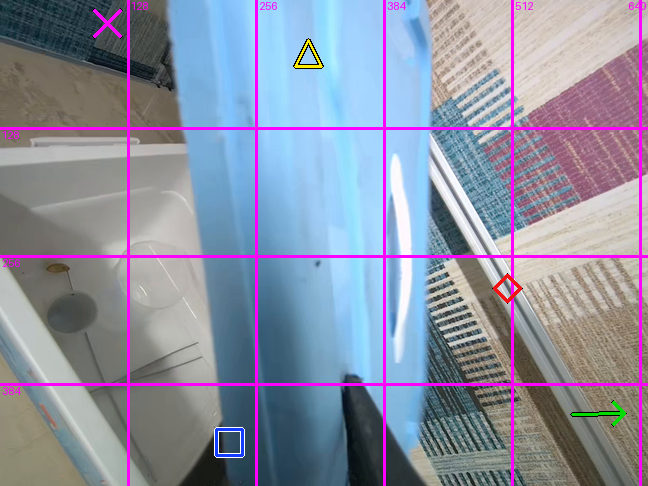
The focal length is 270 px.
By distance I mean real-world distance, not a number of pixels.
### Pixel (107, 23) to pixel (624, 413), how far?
102.9 cm

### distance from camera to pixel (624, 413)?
43.1 cm

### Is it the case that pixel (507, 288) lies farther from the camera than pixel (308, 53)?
yes

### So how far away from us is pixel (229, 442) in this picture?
5.8 cm

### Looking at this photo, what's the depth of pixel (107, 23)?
47.0 cm

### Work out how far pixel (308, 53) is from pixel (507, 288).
45.7 cm

